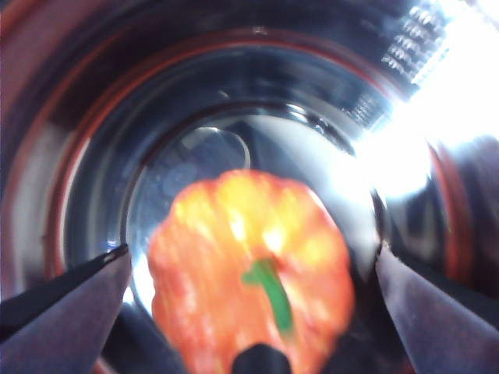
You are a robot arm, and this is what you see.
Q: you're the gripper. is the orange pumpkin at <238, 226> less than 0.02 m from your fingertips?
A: no
